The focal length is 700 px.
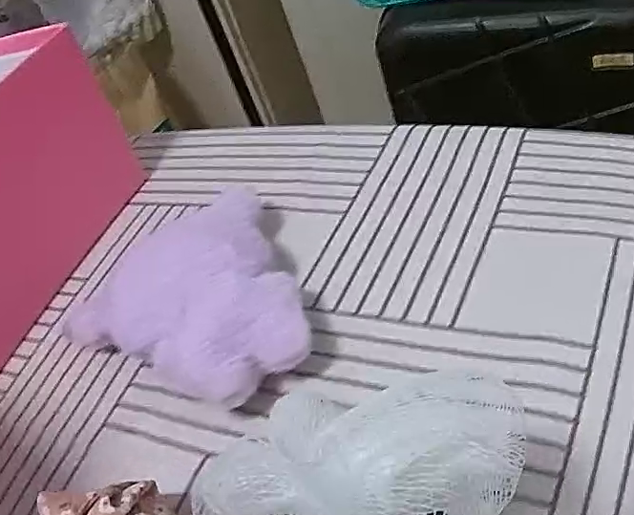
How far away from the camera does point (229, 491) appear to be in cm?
14.1

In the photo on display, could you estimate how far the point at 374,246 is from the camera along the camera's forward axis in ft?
1.045

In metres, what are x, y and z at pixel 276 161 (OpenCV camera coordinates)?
(-0.023, -0.053, 0.395)

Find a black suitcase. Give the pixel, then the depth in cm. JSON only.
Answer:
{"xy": [529, 47], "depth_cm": 76.2}

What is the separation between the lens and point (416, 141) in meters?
0.371

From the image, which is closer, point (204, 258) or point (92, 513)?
point (92, 513)

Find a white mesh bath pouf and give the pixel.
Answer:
(376, 467)

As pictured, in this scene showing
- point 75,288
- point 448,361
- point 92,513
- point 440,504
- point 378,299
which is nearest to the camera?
point 440,504

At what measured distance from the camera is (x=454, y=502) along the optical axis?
129 millimetres

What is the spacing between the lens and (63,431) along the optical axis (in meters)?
0.289

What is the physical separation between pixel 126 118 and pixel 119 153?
2.837ft

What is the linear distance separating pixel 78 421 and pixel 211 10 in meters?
0.706

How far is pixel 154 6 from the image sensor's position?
1.275 m

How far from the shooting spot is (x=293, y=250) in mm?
332

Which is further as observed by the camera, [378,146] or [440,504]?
[378,146]

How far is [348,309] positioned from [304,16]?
0.885m

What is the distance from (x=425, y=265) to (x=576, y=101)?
1.909 feet

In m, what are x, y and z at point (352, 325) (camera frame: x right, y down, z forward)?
(0.014, 0.027, 0.285)

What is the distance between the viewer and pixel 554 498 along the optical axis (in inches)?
8.07
